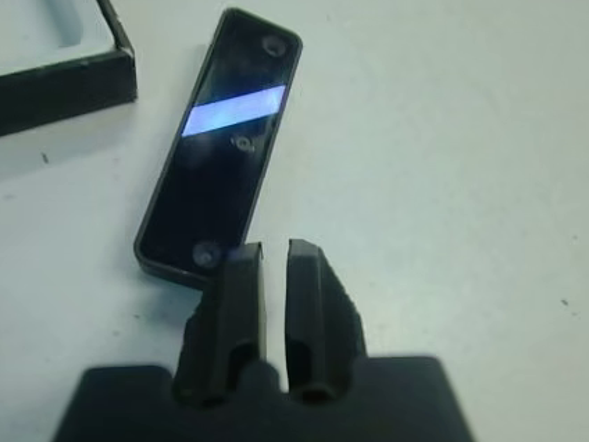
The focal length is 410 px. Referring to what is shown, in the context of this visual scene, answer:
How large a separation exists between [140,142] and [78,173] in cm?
2.1

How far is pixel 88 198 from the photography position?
0.12 meters

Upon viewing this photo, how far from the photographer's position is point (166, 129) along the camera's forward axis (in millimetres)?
136

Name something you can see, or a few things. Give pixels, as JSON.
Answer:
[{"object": "pale bluish window", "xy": [235, 114]}]

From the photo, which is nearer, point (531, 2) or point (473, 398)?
point (473, 398)

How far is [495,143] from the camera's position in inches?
7.05

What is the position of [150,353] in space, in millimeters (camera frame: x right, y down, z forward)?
(-40, 37, 110)

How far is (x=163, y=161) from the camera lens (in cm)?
13.2

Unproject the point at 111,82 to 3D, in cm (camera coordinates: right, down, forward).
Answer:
(-5.3, -4.0, 12.3)

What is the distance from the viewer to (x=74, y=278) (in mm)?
111

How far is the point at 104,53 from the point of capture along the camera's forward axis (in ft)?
0.38

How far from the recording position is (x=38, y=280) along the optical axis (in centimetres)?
10.8

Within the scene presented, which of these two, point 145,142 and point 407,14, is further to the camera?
point 407,14

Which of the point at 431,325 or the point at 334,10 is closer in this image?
the point at 431,325

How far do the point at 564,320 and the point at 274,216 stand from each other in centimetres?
11.9

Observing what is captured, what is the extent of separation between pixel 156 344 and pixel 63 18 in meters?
0.10

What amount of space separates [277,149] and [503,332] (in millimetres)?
104

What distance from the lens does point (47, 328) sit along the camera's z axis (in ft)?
0.34
